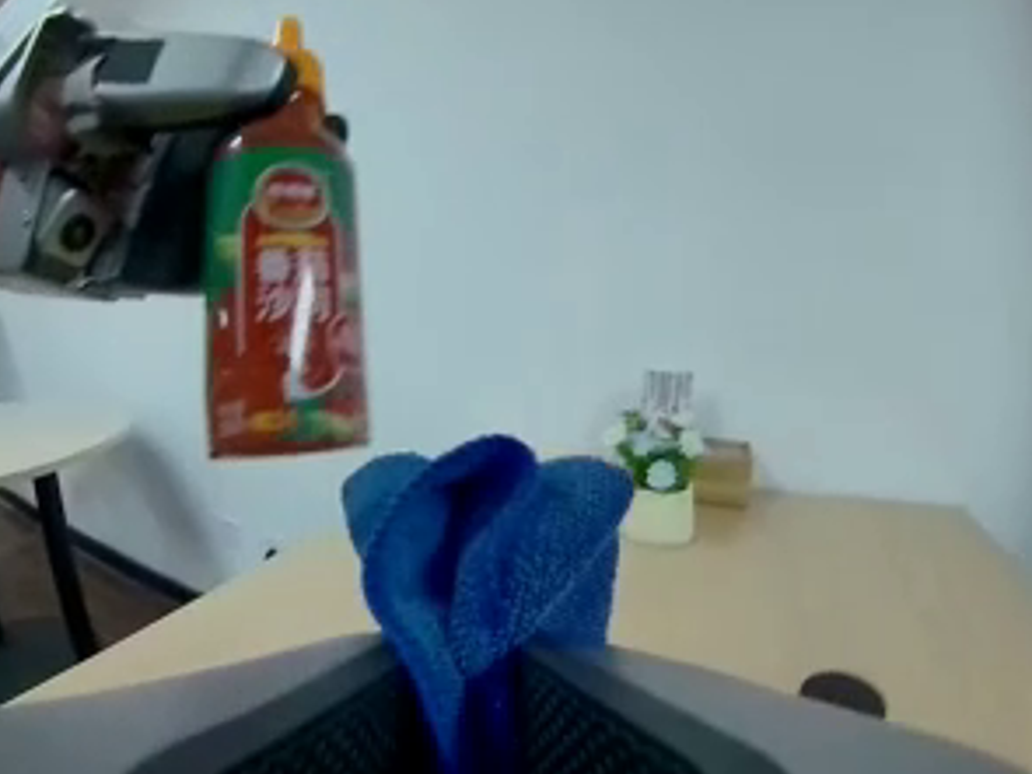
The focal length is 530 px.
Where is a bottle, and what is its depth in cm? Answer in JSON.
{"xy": [281, 281], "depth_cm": 15.7}
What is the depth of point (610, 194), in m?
0.915
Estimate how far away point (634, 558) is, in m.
0.655
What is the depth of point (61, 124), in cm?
18.1
